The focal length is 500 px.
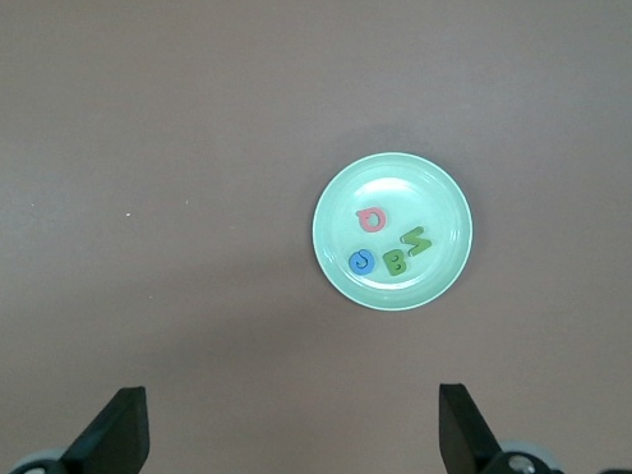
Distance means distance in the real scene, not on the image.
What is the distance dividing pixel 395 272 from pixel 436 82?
0.247m

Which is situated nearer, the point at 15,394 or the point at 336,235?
the point at 336,235

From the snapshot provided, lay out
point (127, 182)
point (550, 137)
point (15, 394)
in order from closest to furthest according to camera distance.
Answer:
point (550, 137), point (127, 182), point (15, 394)

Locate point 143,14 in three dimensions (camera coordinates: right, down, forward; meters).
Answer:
(-0.224, -0.289, 0.631)

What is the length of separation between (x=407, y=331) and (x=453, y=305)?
0.068 meters

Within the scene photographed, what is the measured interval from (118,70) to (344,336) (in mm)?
458

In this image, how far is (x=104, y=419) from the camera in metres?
0.129

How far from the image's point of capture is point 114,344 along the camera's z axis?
681 mm

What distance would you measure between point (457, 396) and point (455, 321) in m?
0.531

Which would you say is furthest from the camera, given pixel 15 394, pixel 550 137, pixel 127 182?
pixel 15 394

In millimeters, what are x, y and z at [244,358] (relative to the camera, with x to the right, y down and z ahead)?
(-95, 162, 670)

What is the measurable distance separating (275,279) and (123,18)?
394mm

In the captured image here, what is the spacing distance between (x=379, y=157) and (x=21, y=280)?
0.512 meters

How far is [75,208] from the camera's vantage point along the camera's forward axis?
665mm

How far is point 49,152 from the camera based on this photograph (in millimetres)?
660

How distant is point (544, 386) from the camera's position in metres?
0.642

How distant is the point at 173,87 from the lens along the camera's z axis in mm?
638

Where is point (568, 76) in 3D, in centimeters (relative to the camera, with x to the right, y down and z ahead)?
(31.6, -20.1, 59.9)

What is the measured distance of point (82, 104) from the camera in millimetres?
649

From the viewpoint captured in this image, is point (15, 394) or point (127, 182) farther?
point (15, 394)

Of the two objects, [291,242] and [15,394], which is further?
[15,394]

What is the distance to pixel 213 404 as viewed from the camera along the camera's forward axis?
679 millimetres

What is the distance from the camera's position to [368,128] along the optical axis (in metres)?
0.626
